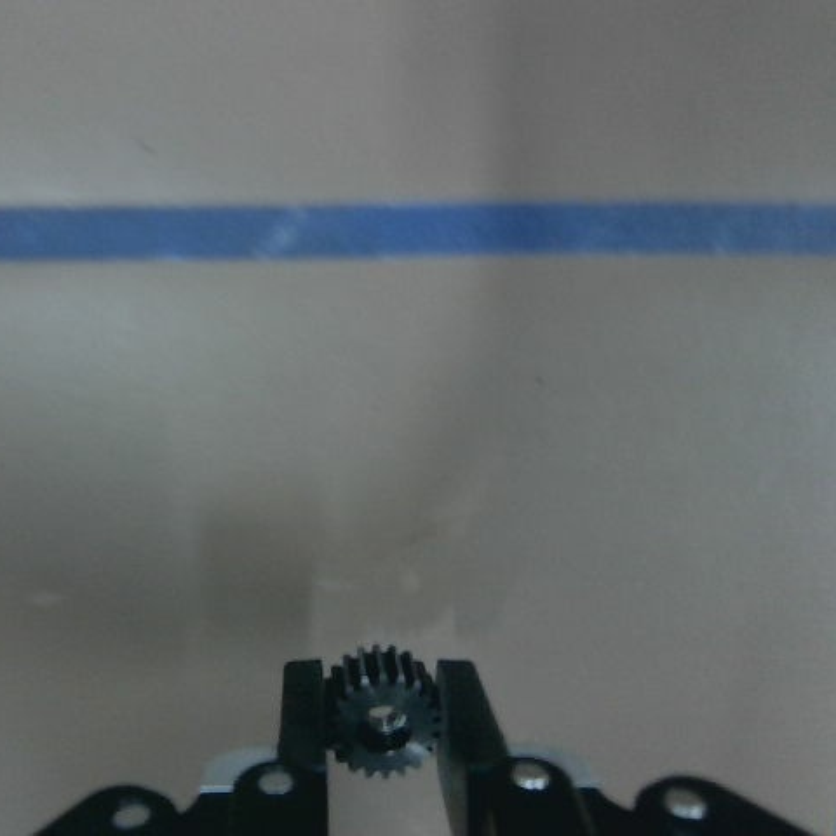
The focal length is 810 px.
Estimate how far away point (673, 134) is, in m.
0.15
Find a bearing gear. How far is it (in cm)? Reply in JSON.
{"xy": [384, 701], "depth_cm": 14.0}
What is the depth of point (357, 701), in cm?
14.0
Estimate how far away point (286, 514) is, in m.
0.17
